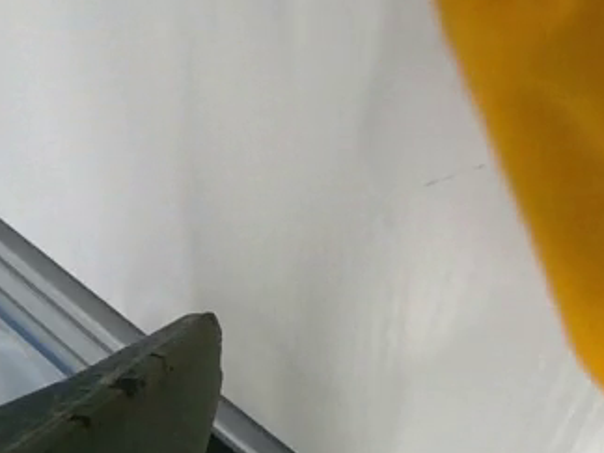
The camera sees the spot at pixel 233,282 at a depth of 30.1cm.
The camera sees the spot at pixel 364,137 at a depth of 21.4cm.
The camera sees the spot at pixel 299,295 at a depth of 27.5cm.
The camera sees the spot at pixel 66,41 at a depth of 30.1cm.
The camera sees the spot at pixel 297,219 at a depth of 25.4cm.
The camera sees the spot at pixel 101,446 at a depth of 10.6cm.
